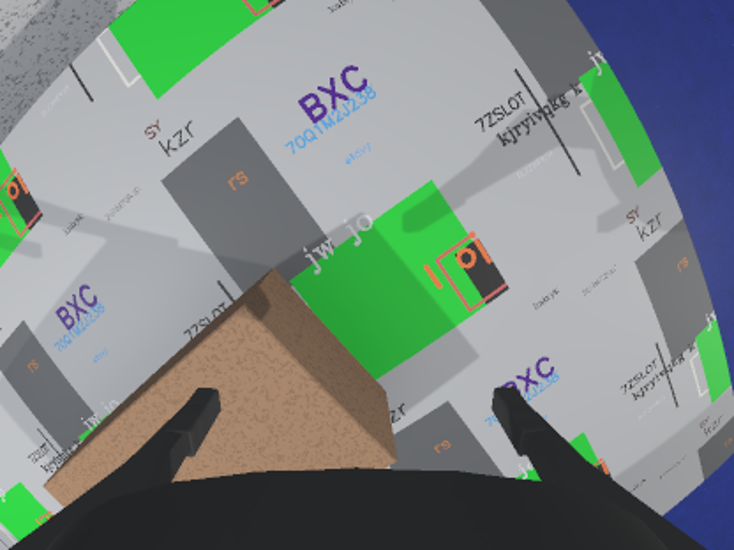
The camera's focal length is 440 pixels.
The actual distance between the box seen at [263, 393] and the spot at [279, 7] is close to 17.6 cm.
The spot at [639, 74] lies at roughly 85.3 cm from the camera.
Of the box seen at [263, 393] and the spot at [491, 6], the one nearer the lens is the box seen at [263, 393].
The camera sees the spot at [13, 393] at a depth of 22.3 cm.
